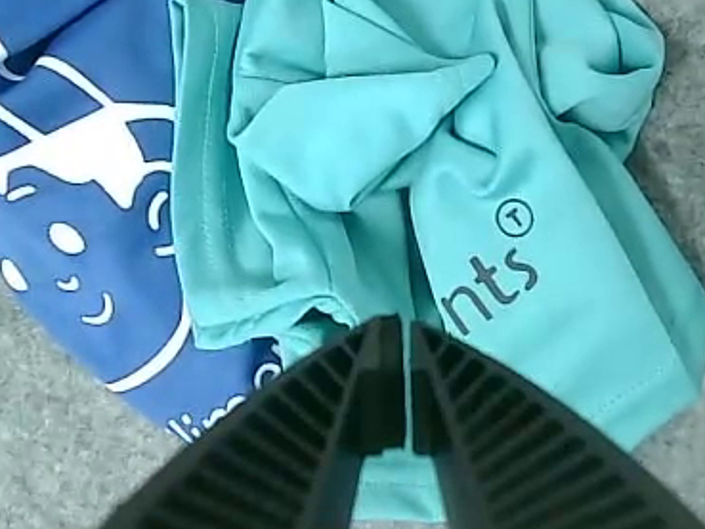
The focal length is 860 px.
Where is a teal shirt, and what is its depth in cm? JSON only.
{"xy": [411, 119], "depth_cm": 24.5}
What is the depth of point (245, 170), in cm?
26.1
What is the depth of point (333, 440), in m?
0.103
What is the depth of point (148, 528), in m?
0.086
